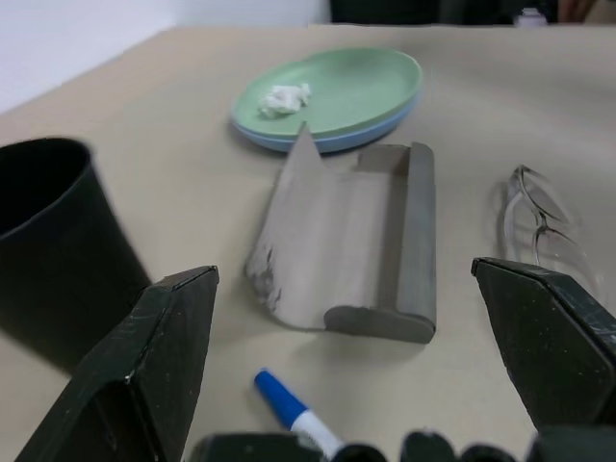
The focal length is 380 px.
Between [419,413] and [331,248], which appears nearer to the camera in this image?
[419,413]

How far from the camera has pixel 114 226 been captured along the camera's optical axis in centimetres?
17.9

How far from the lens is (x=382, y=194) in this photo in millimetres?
298

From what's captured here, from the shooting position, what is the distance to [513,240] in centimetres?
25.3

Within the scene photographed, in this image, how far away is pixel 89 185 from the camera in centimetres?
15.7

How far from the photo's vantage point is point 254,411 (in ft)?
0.646

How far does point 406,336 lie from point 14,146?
231mm

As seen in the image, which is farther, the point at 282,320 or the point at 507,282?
the point at 282,320

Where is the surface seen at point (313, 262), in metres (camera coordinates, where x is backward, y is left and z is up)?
(-0.260, -0.003, -0.021)

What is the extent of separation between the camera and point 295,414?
17.1cm

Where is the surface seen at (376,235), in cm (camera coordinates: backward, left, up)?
(-27.0, -4.8, -0.2)

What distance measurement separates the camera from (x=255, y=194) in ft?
1.087

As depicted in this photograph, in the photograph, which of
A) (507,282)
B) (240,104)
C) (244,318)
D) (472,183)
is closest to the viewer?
(507,282)

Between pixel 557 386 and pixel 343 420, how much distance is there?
13.8cm

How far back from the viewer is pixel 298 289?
0.244 metres

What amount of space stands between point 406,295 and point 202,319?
140 millimetres

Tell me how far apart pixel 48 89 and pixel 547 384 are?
0.812 metres

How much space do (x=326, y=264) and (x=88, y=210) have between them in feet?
0.485

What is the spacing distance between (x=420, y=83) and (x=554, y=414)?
0.361 m

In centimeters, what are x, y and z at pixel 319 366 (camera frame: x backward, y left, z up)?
(-21.1, -0.6, -7.5)

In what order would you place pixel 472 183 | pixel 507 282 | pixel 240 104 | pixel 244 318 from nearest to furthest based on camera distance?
pixel 507 282
pixel 244 318
pixel 472 183
pixel 240 104

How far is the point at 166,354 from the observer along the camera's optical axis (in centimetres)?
6.7

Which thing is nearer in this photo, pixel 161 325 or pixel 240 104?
pixel 161 325
